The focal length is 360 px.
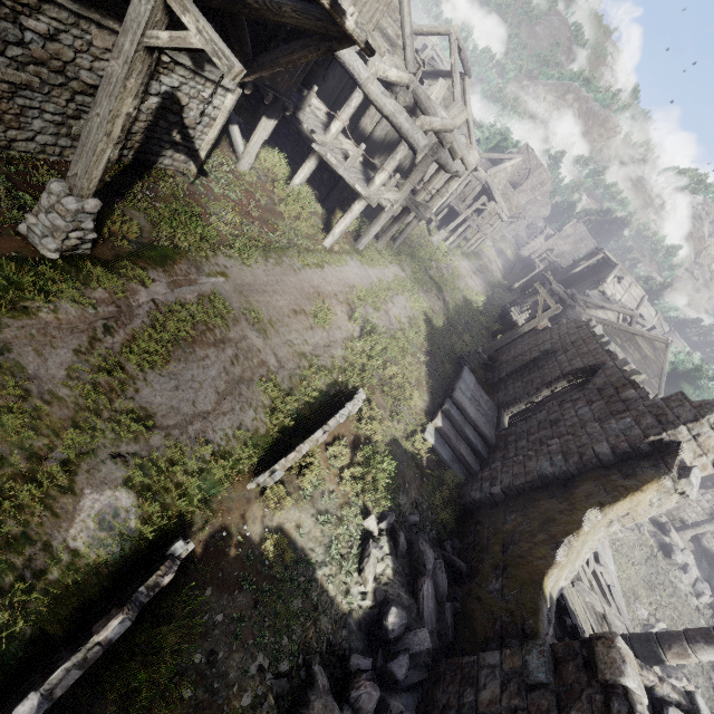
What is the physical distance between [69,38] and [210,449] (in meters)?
7.38

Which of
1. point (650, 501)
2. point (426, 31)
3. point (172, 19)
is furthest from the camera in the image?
point (426, 31)

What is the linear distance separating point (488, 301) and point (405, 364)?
21764 mm

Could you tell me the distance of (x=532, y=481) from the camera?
9320 millimetres

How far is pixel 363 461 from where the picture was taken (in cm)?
891

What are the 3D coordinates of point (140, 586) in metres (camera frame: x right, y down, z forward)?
(-2.64, 2.79, 4.34)

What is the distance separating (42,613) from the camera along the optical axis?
4.09m

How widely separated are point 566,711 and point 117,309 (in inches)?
359

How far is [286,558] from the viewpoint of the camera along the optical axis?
630 cm

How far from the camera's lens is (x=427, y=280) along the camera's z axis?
2025cm

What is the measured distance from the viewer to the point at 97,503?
4.87 metres

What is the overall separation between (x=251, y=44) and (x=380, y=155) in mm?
7918

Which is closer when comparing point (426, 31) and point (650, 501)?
point (650, 501)

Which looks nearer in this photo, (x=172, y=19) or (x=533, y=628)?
(x=533, y=628)

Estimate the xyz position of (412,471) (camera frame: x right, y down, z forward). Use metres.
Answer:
(1.53, 3.17, 9.88)

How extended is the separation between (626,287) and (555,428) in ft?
127

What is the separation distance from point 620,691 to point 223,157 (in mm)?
15188

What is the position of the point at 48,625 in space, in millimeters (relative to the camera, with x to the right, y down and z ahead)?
(-3551, 3088, 4109)

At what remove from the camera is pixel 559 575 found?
7152 mm

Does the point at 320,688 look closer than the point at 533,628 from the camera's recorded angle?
Yes

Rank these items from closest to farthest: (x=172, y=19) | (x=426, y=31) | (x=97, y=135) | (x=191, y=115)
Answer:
1. (x=97, y=135)
2. (x=172, y=19)
3. (x=191, y=115)
4. (x=426, y=31)

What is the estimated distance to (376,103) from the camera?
11.7 metres

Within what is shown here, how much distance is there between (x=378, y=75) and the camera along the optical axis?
11625 millimetres
